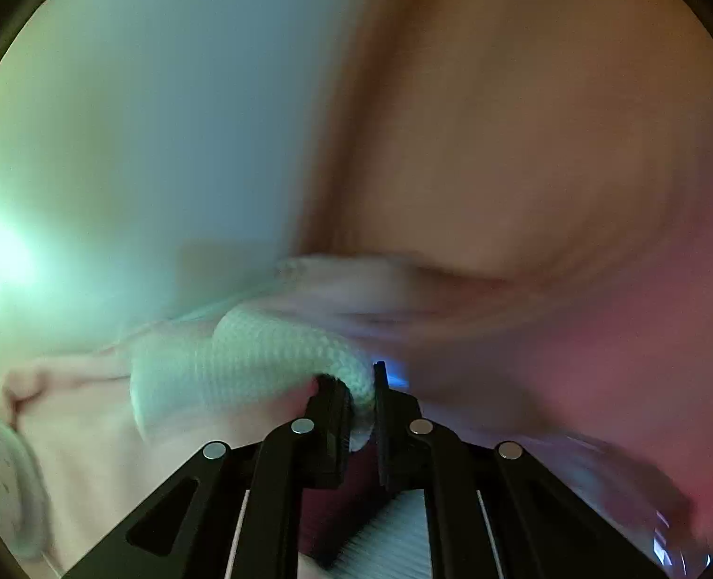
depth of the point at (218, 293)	29.7 cm
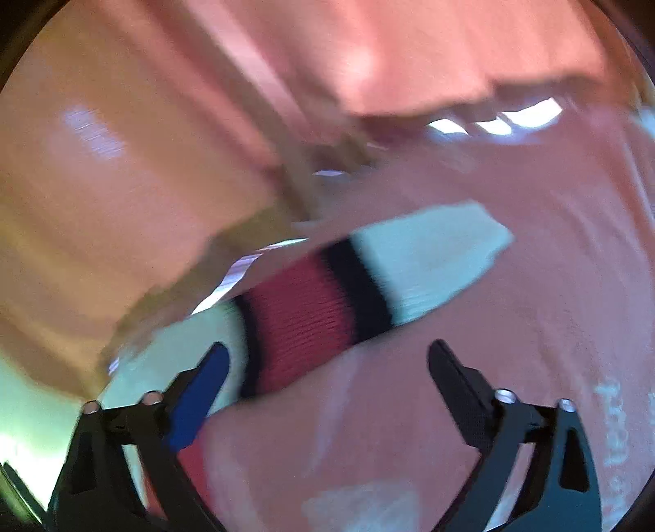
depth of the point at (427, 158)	32.0 cm
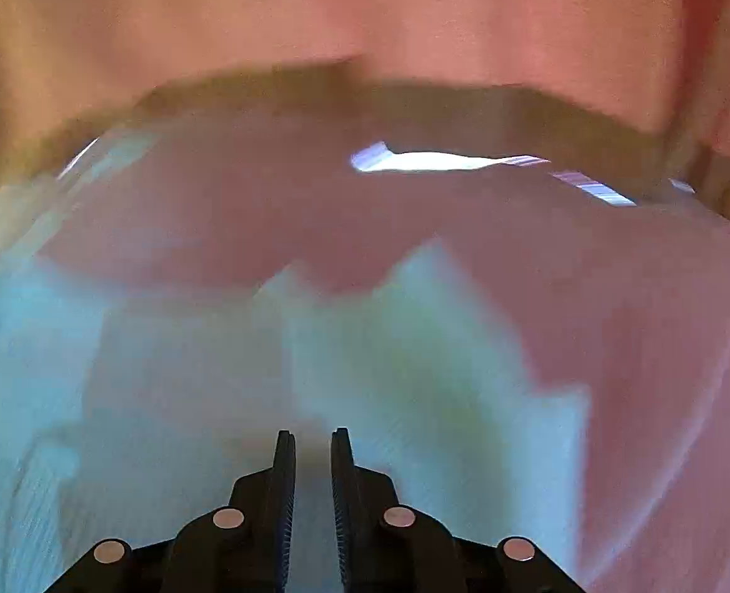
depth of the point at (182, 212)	28.3 cm
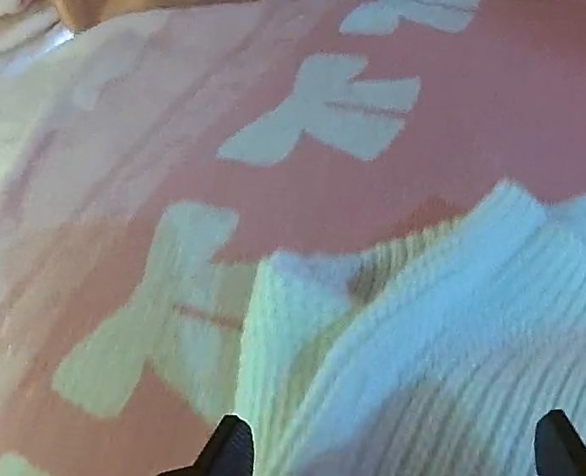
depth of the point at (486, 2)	36.0 cm
